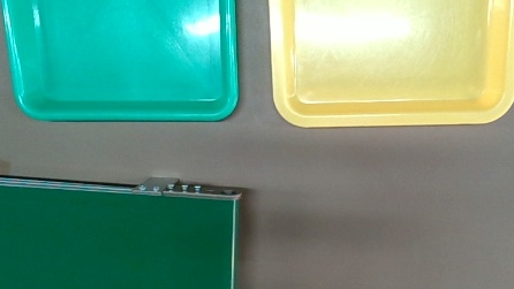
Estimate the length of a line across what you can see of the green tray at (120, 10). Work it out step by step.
True span: about 25.1 cm
Opposite edges: (2, 10), (234, 10)
Apparent span = 234 - 2 = 232 px
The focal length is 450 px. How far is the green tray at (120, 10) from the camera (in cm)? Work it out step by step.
Depth = focal length * true span / apparent span = 450 * 25.1 / 232 = 48.7 cm
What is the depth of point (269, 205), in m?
0.54
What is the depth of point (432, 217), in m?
0.54
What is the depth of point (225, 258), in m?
0.49
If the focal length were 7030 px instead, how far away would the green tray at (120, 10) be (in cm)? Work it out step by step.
Depth = focal length * true span / apparent span = 7030 * 25.1 / 232 = 760.6 cm
